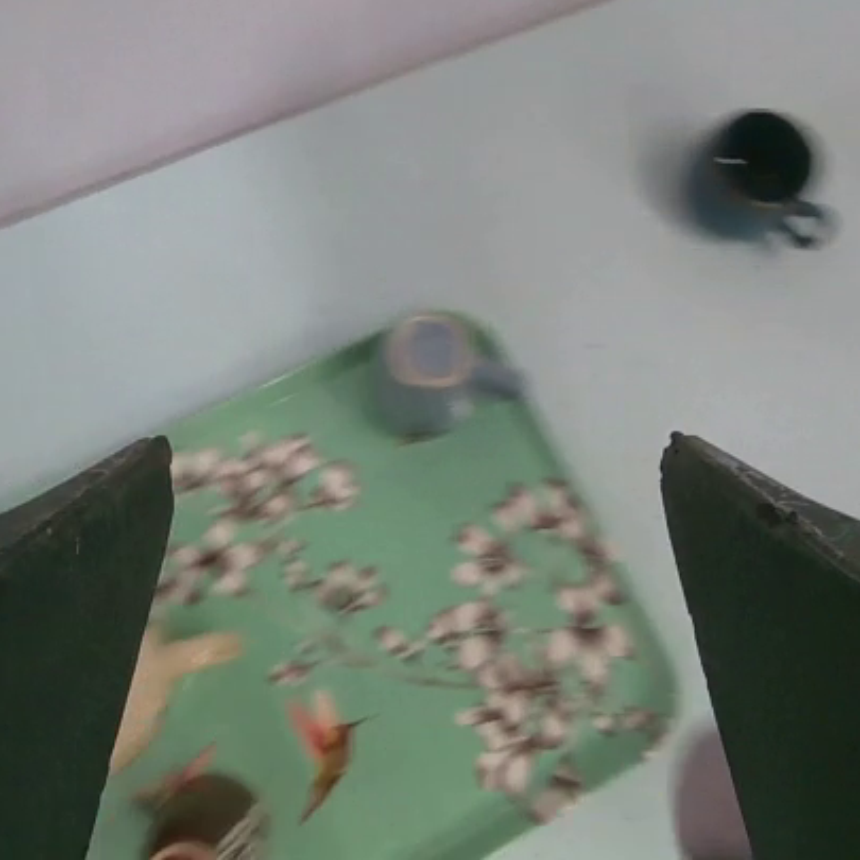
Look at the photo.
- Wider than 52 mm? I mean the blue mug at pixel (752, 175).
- Yes.
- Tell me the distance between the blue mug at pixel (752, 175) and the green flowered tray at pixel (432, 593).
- 377 mm.
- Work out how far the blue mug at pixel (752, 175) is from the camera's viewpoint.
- 606 mm.
